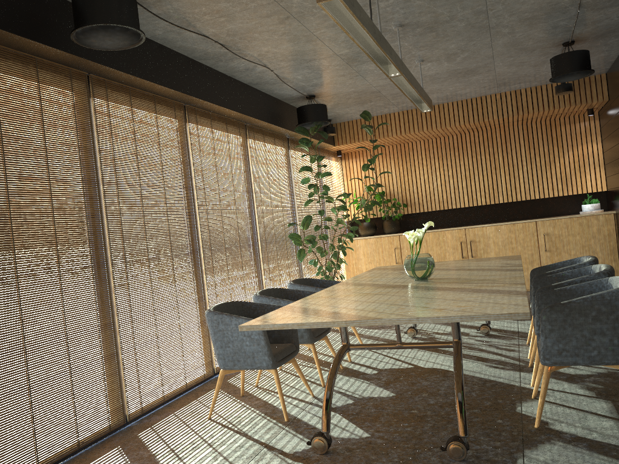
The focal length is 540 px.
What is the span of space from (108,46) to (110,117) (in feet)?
3.13

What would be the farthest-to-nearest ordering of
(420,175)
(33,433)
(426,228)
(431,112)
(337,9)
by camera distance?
(420,175) > (431,112) > (426,228) > (33,433) > (337,9)

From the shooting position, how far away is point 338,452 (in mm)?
3617

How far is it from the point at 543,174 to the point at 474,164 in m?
1.24

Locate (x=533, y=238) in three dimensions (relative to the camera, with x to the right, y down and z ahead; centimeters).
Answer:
(398, 12, 954)

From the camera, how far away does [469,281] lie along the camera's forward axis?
4582 millimetres

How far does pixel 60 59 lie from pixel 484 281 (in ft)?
12.7

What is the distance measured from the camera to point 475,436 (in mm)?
3625

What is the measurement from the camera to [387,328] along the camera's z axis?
7634 millimetres

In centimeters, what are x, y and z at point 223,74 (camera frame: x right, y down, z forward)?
(-103, -188, 639)

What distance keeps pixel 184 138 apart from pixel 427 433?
12.9 ft

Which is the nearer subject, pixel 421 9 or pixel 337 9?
pixel 337 9

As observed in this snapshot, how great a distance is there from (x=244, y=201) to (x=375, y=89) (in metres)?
2.68

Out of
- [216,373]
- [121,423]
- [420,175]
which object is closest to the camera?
[121,423]

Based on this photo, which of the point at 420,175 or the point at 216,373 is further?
the point at 420,175

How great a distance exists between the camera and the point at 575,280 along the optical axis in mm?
4345

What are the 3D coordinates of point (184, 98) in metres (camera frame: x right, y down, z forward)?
(-1.34, -1.43, 5.75)

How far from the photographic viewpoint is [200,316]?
5.86 meters

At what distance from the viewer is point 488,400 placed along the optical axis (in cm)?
428

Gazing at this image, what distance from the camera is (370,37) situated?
3.98 metres

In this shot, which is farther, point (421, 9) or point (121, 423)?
point (421, 9)

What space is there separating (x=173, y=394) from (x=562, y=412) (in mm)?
3467

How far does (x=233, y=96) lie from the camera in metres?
6.56
